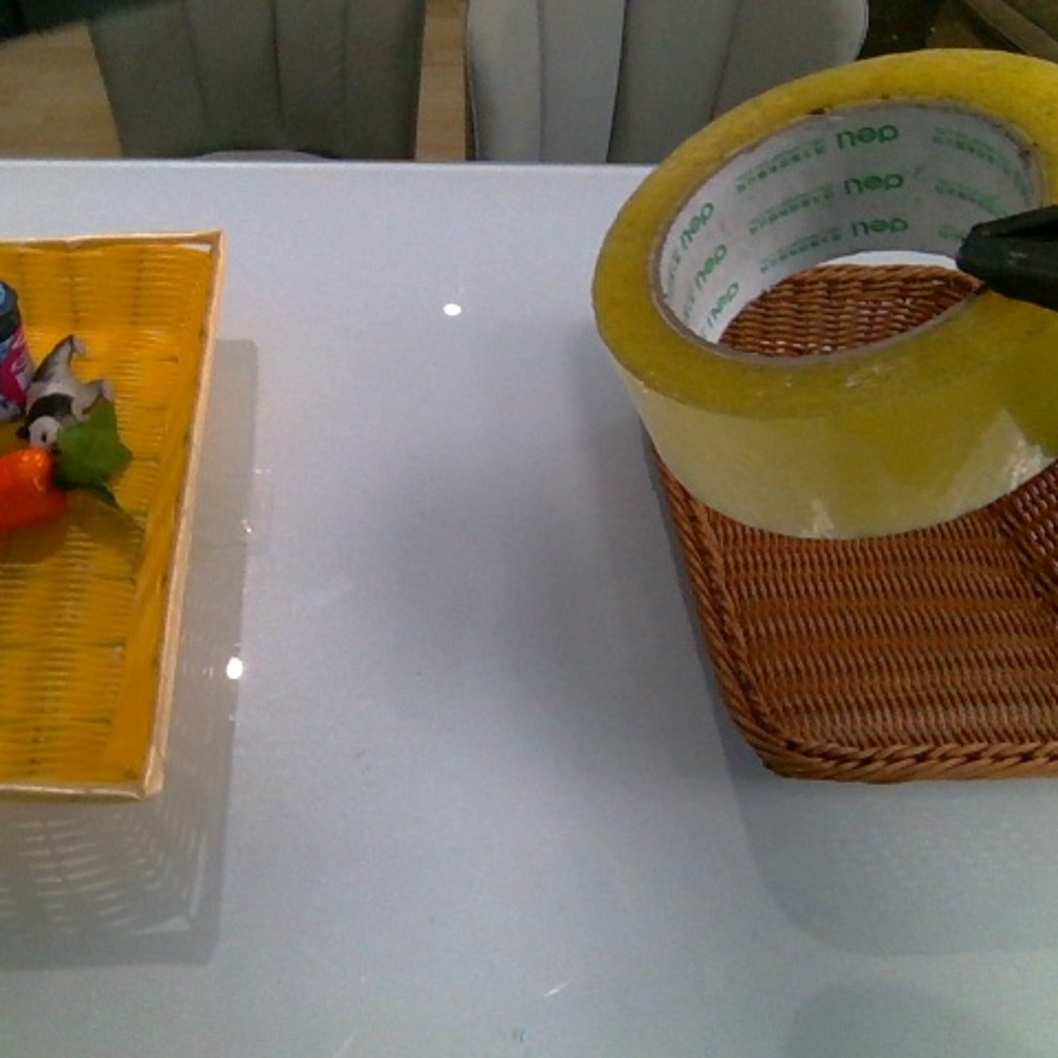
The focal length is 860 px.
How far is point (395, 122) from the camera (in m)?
1.283
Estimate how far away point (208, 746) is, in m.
0.433
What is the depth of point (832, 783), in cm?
36.0
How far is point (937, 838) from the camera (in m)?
0.406
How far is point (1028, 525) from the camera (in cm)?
49.5
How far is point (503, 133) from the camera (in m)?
1.086
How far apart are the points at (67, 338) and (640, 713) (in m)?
0.419
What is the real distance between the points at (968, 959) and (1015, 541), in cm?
24.2
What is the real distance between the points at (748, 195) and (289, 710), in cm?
33.5
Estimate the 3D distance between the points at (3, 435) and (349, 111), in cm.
96.6
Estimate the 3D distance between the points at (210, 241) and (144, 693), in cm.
33.7
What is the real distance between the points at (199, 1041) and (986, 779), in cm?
34.0
